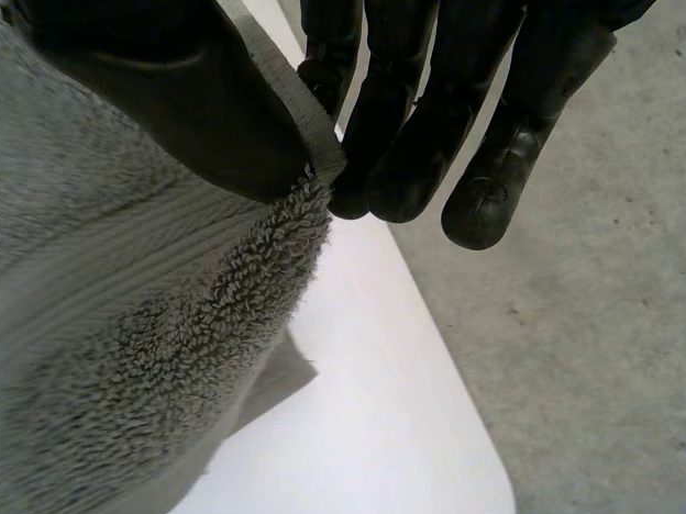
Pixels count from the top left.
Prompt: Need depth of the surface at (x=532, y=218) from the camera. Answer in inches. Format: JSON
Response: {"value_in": 21.6}

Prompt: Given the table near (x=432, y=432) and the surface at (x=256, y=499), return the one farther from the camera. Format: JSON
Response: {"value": "table near (x=432, y=432)"}

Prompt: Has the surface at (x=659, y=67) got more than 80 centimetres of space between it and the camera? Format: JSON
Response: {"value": false}

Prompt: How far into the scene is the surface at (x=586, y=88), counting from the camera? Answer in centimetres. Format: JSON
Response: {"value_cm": 50.2}

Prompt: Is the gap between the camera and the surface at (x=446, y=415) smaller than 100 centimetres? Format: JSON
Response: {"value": true}

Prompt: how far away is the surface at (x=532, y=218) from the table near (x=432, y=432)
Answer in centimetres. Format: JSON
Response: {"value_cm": 29.0}

